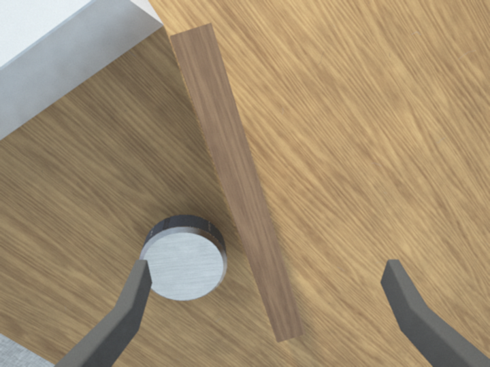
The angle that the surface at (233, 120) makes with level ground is 0°.
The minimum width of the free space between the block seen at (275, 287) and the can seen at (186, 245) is 26 mm.
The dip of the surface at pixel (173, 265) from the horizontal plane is 0°.
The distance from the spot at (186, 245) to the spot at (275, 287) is 115 mm.
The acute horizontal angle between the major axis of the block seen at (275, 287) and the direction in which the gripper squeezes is 73°.
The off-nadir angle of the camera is 22°.
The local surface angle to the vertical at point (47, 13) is 90°.
